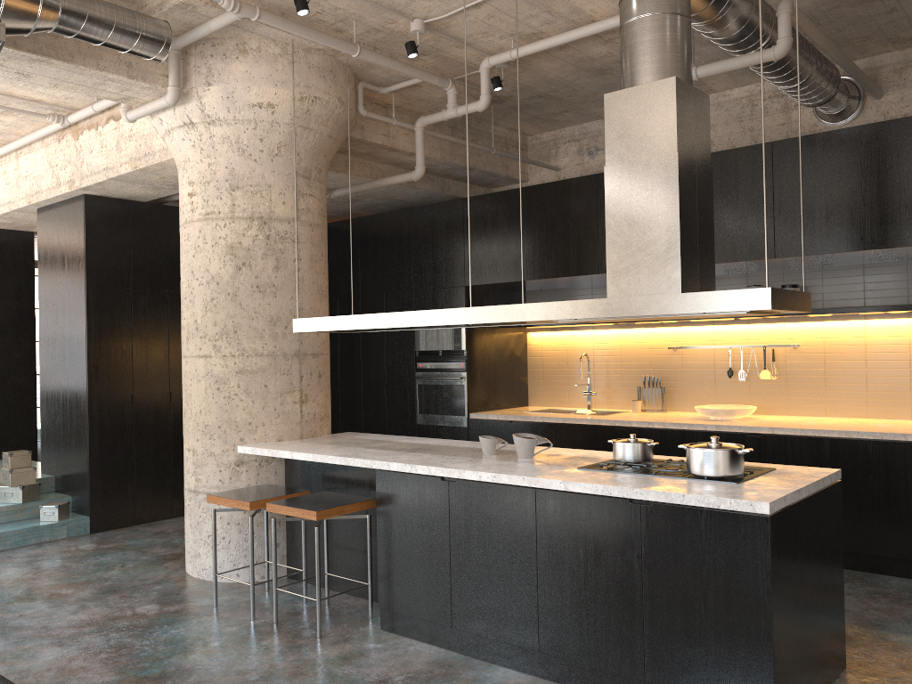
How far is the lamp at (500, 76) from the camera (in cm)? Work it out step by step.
Endpoints: (500, 65), (495, 92)
True size ≈ 21.7 cm
Apparent size = √((500 - 495)² + (92 - 65)²) = 27 px
Focal length ≈ 790 px
Distance = focal length × true size / apparent size = 790 × 21.7 / 27 = 634.9 cm
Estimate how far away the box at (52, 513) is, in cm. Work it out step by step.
Endpoints: (40, 515), (69, 511)
True size ≈ 26.3 cm
Apparent size = √((69 - 40)² + (515 - 511)²) = 29 px
Distance = focal length × true size / apparent size = 790 × 26.3 / 29 = 716.4 cm
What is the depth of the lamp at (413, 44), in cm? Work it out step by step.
Endpoints: (419, 18), (410, 58)
True size ≈ 28.1 cm
Apparent size = √((419 - 410)² + (58 - 18)²) = 41 px
Distance = focal length × true size / apparent size = 790 × 28.1 / 41 = 541.4 cm
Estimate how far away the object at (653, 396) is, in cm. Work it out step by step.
Endpoints: (651, 375), (651, 410)
True size ≈ 32.1 cm
Apparent size = 410 - 375 = 35 px
Distance = focal length × true size / apparent size = 790 × 32.1 / 35 = 724.5 cm
